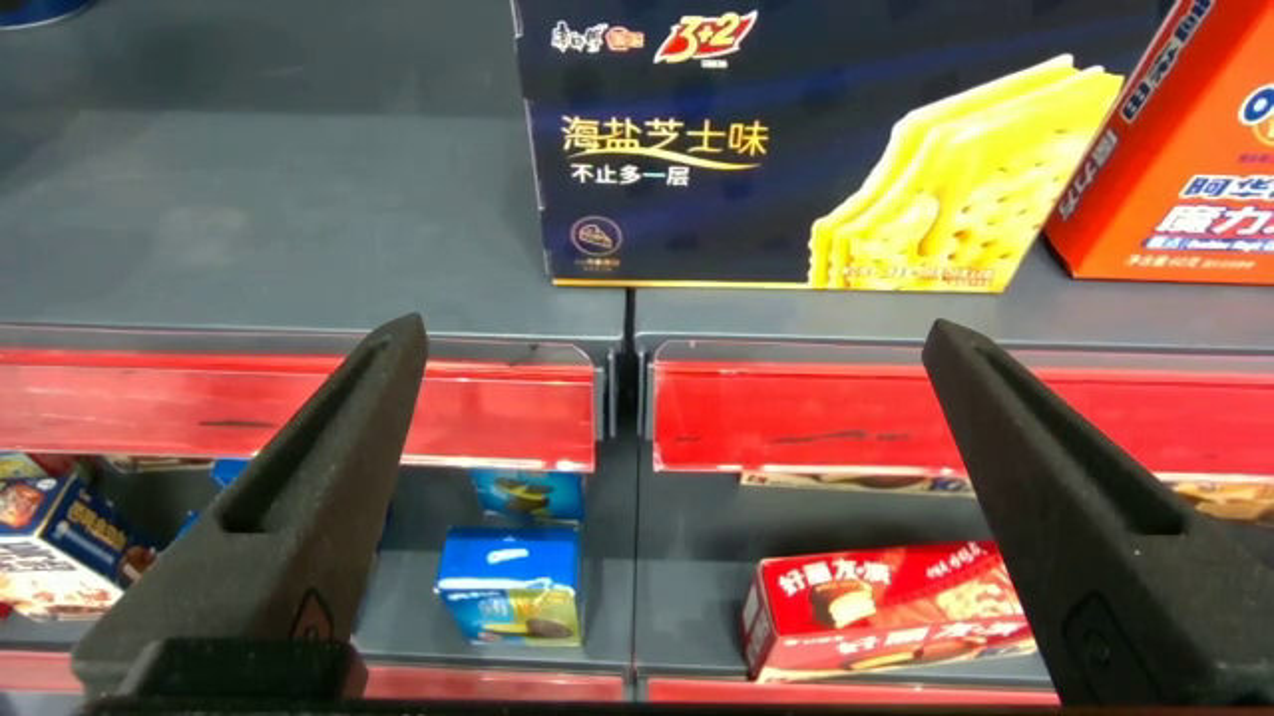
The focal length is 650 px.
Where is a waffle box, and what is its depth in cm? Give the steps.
Pixel: (793, 142)
Endpoints: (534, 146), (1087, 146)
Span in the image = 1087 - 534 = 553 px
Real span ≈ 15.6 cm
Depth = focal length × real span / span in the image = 650 × 15.6 / 553 = 18.3 cm
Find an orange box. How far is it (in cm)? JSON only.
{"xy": [1161, 217], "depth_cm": 20.5}
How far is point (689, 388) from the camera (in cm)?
21.1
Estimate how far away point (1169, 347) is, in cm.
20.8
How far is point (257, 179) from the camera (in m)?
0.268
